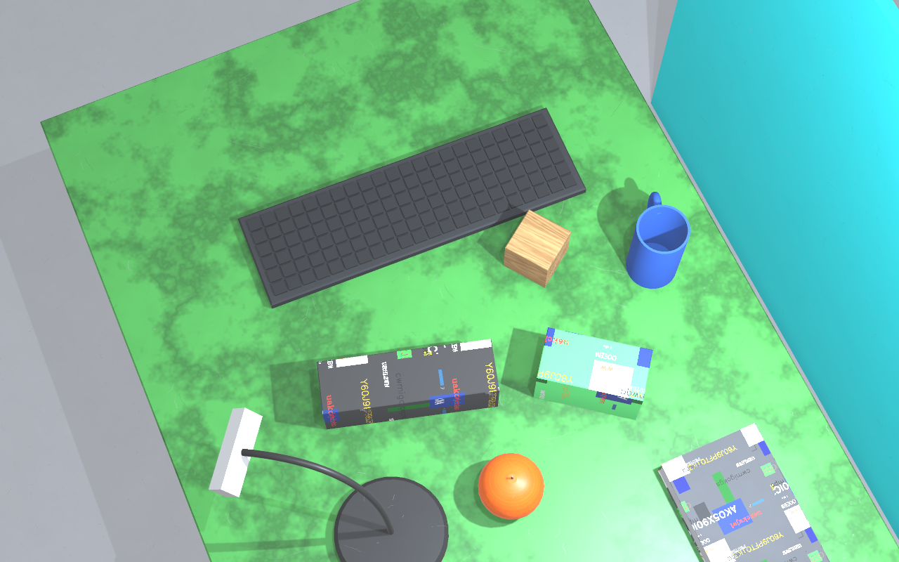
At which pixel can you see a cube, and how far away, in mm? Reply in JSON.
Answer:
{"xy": [536, 248], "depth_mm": 1816}

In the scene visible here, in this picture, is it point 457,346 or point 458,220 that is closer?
point 457,346

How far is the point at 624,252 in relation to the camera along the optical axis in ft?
6.17

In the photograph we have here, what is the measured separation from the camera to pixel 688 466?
174.2cm

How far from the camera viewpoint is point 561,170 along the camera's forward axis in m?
1.91

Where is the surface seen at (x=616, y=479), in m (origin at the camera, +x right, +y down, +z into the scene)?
(0.202, 0.240, 1.767)

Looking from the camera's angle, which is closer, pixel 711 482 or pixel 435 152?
pixel 711 482

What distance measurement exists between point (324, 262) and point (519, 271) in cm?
24.9

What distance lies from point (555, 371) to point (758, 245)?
92.2 centimetres

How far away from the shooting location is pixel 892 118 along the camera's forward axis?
1917 mm

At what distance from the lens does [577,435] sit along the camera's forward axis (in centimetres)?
178.8

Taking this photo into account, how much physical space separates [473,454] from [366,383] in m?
0.16

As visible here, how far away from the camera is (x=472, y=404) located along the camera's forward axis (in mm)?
1777

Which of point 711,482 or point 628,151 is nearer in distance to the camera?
point 711,482

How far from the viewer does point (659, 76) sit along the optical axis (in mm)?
2682

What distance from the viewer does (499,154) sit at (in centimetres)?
191.4

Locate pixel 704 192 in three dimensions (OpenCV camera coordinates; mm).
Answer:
(471, -163, 2695)

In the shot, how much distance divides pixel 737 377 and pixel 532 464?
0.30m
